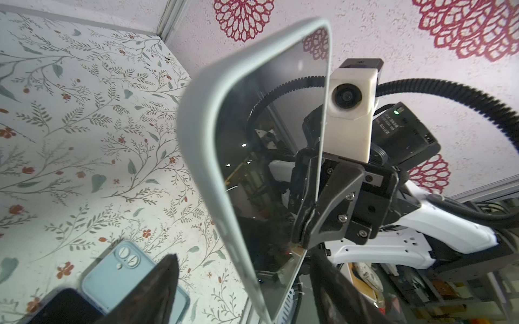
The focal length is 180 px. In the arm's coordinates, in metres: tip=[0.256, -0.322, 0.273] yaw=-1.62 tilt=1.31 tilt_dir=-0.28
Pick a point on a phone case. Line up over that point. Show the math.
Phone case: pixel (114, 277)
Where the gripper would land: (108, 315)
Offset right in the image ≈ -0.011 m, ignoring height (the point only appears right of the landing spot because of the viewpoint)
Offset up in the image ≈ 0.041 m
Image right, in the arm's axes = (cos(yaw), sin(yaw)) = (cos(-1.62), sin(-1.62)) = (-0.049, -0.999)
Image up, in the arm's axes = (-sin(yaw), cos(yaw)) = (0.999, -0.049)
Move = offset right × image right + offset up × image up = -0.011 × (-0.049, -0.999) + 0.041 × (0.999, -0.049) = (0.041, 0.009) m
New position = tip + move = (0.256, -0.322) + (0.041, 0.009) = (0.297, -0.313) m
Distance to move = √(0.041² + 0.009²) = 0.042 m
Lined up to begin with (within 0.02 m)? 0.042 ≥ 0.02, so no
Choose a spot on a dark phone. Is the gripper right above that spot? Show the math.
Dark phone: pixel (67, 309)
Where the gripper would land: (108, 315)
Offset right in the image ≈ -0.047 m
Offset up in the image ≈ 0.002 m
Image right, in the arm's axes = (cos(yaw), sin(yaw)) = (cos(-1.62), sin(-1.62)) = (-0.049, -0.999)
Image up, in the arm's axes = (-sin(yaw), cos(yaw)) = (0.999, -0.049)
Move = offset right × image right + offset up × image up = -0.047 × (-0.049, -0.999) + 0.002 × (0.999, -0.049) = (0.004, 0.047) m
New position = tip + move = (0.256, -0.322) + (0.004, 0.047) = (0.260, -0.275) m
Distance to move = √(0.004² + 0.047²) = 0.047 m
Lined up (within 0.02 m)? 0.047 ≥ 0.02, so no
